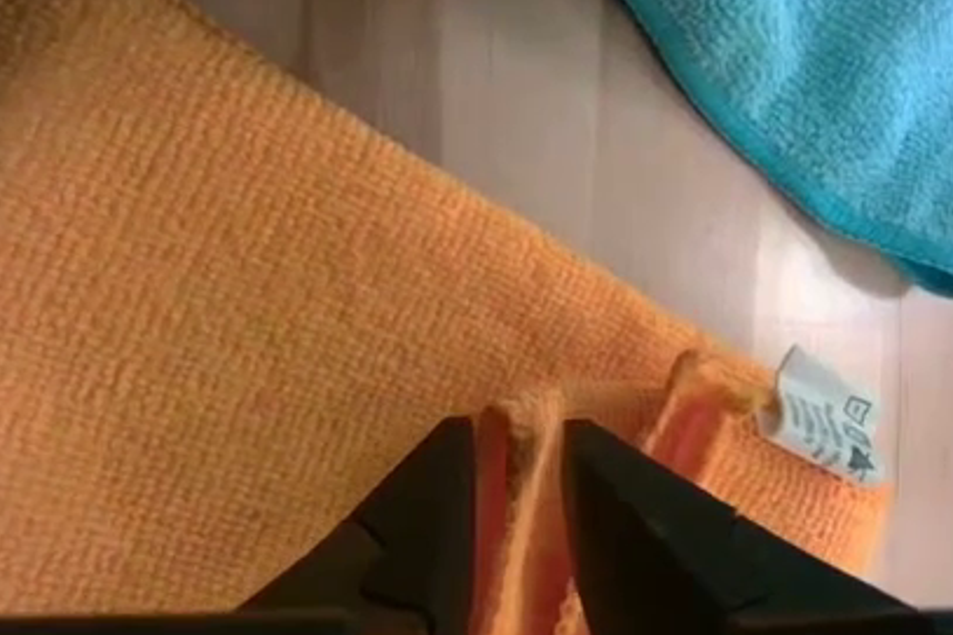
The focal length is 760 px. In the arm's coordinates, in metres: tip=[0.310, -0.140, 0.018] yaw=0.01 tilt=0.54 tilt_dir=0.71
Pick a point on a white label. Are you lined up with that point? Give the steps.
White label: at (820, 418)
Spot straight below the gripper: (520, 444)
Offset right in the image ≈ 0.059 m
Offset up in the image ≈ 0.000 m
Image right, in the arm's axes = (cos(yaw), sin(yaw)) = (cos(0.01), sin(0.01)) = (1.000, 0.010)
Image up, in the arm's axes = (-sin(yaw), cos(yaw)) = (-0.010, 1.000)
Move = offset right · image right + offset up · image up = 0.059 · (1.000, 0.010) + 0.000 · (-0.010, 1.000) = (0.059, 0.001) m
New position = tip + move = (0.310, -0.140) + (0.059, 0.001) = (0.369, -0.139) m
Length of the move = √(0.059² + 0.001²) = 0.059 m
Lined up (within 0.02 m)? 0.059 ≥ 0.02, so no
